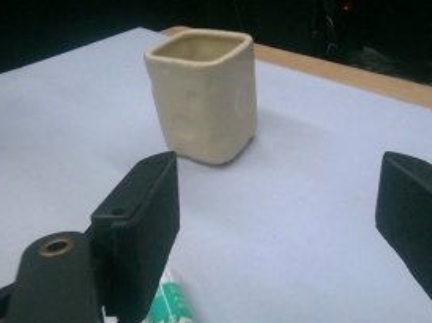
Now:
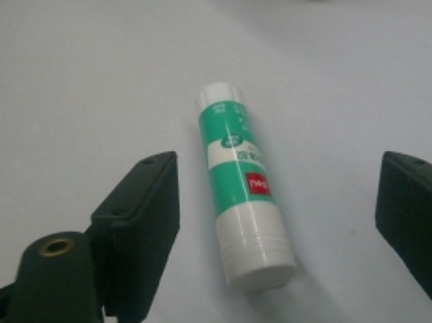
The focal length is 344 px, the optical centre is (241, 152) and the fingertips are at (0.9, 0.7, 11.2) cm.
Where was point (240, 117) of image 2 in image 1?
[176, 296]
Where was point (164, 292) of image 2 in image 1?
out of view
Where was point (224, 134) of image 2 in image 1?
[165, 315]
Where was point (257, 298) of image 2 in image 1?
out of view
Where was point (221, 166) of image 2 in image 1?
out of view
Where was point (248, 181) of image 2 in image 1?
out of view
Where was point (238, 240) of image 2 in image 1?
out of view
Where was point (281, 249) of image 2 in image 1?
out of view
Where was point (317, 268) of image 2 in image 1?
out of view
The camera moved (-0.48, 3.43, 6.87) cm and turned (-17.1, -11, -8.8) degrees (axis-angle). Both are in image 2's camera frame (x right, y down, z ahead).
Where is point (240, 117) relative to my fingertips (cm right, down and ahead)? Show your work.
Same point in image 1: (176, 296)
Lens distortion: small
Corrected for the turn = (176, 296) rotated by (17.1, 11, 8.8) degrees = (233, 179)
Shift in y = 179 - 117 = 62 px
Pixels from centre = 179 - 152 = 27 px
Depth = (focal length × move down - pixels from centre × move ahead) / shift = (344 × 3.43 - 27 × 6.87) / 62 = (1179.92 - 185.49) / 62 = 994.43 / 62 = 16.0 cm
Right of the camera = (x - centre x) × depth / focal length = (240 - 241) × 16.0 / 344 = 0.0 cm
Down from the camera = (y - centre y) × depth / focal length = (117 - 152) × 16.0 / 344 = -1.6 cm
Offset = (right, down, depth) - fingertips = (0.0, -1.6, 16.0) - (0.9, 0.7, 11.2) = (-0.9, -2.3, 4.8) cm
Would the fingertips close on that exact spot? no
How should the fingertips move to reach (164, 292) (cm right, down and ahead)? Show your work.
Same point in image 1: out of view, so can't triangulate
Estimated depth ≈ 13.3 cm
Right of the camera = (x - centre x) × depth / focal length = (164 - 241) × 13.3 / 344 = -3.0 cm
Down from the camera = (y - centre y) × depth / focal length = (292 - 152) × 13.3 / 344 = 5.4 cm
Offset = (right, down, depth) - fingertips = (-3.0, 5.4, 13.3) - (0.9, 0.7, 11.2) = (-3.9, 4.7, 2.1) cm
Would the fingertips close on that exact spot? no
